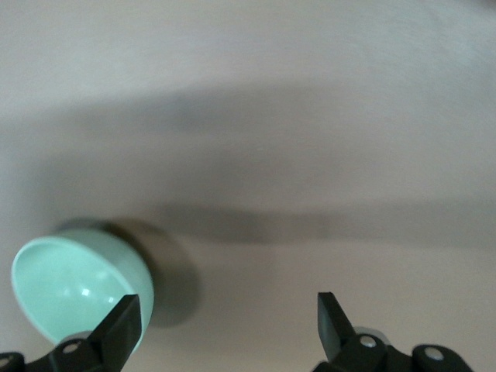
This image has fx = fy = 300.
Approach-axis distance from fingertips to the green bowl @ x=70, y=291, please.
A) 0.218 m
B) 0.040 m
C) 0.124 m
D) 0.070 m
C)
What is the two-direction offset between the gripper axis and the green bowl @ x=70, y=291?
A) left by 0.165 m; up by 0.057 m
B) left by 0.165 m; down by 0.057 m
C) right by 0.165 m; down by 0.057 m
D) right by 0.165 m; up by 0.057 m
B)
